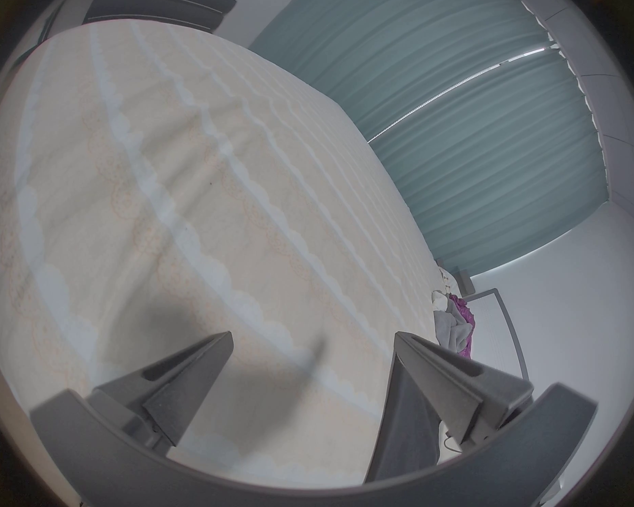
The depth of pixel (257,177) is 15.3 cm.
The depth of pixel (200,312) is 8.2 cm.
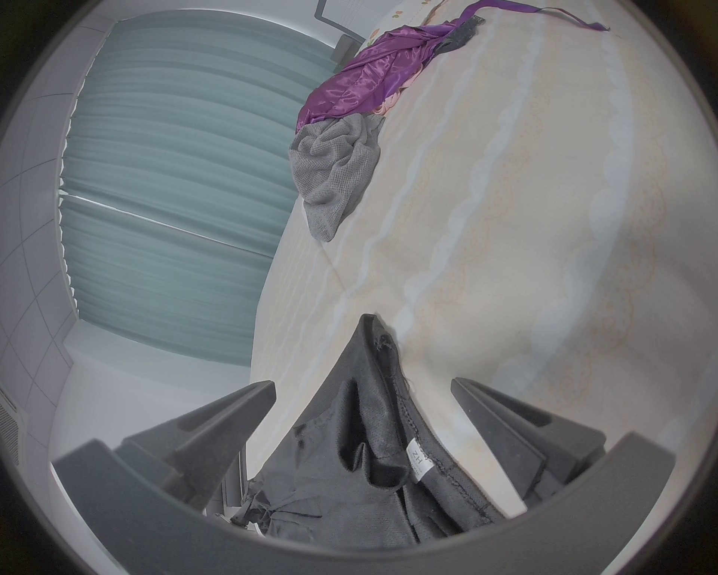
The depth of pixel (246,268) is 155.4 cm.
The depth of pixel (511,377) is 6.8 cm.
